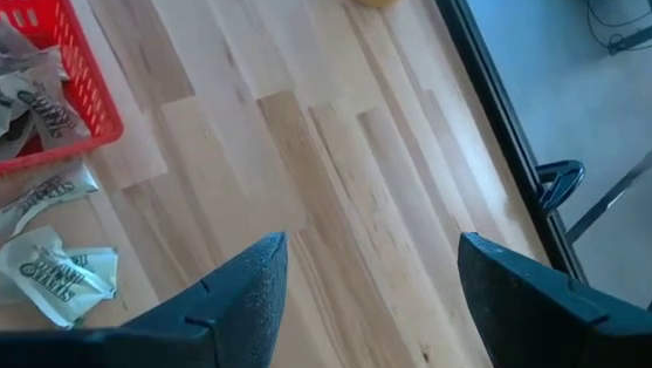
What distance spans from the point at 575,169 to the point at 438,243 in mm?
228

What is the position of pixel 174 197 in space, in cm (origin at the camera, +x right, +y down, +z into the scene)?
(-11.2, 1.0, 28.8)

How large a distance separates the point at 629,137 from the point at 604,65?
1.652 feet

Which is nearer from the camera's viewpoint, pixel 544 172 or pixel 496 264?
pixel 496 264

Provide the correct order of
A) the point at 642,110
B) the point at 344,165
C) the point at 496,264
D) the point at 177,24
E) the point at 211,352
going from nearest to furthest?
1. the point at 211,352
2. the point at 496,264
3. the point at 177,24
4. the point at 344,165
5. the point at 642,110

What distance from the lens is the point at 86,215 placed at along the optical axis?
260 millimetres

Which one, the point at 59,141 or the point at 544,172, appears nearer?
the point at 59,141

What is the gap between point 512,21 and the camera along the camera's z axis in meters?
2.008

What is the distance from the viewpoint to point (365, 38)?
0.399 m

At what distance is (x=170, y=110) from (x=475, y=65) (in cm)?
35.3

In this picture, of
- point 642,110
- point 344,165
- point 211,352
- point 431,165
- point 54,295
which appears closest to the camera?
point 211,352

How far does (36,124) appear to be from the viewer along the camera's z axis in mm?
243

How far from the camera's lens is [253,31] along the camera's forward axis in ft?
1.120

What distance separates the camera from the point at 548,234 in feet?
1.526

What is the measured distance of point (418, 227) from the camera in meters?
0.387

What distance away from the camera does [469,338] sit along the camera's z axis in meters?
0.394

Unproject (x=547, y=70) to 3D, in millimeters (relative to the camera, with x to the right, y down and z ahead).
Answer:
(1256, -641, 2077)

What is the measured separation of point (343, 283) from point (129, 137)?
208 mm

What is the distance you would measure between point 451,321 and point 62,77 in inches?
15.58

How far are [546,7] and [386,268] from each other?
2.485 metres

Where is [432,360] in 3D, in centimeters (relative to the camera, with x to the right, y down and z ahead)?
(10.5, 17.3, 36.8)

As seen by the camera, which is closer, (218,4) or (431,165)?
(218,4)

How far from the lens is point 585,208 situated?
2017 millimetres
